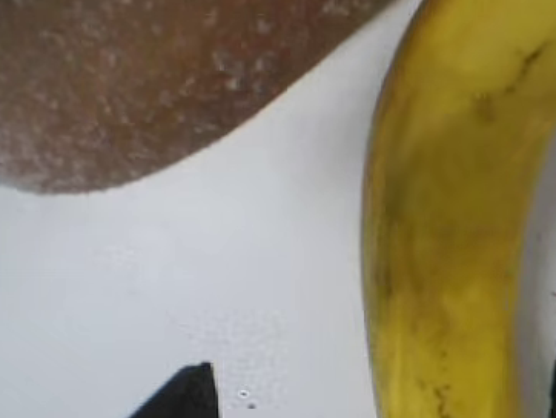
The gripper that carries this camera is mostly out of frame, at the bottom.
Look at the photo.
- Quick check: fingertips to the bread located at 169,25, along the approach axis, how far?
- Roughly 2 centimetres.
- Quick check: fingertips to the banana located at 456,225, along the approach axis, how far?
- Roughly 4 centimetres.
- in the cam frame, jaws up or down toward the bread located at 169,25
- Up.
- I'm trying to aim at the banana located at 456,225 — tell me the sideways and up/down shift.
- Right by 2 centimetres, up by 2 centimetres.
- L/R offset to the bread located at 169,25 from the tips?
- Left by 3 centimetres.
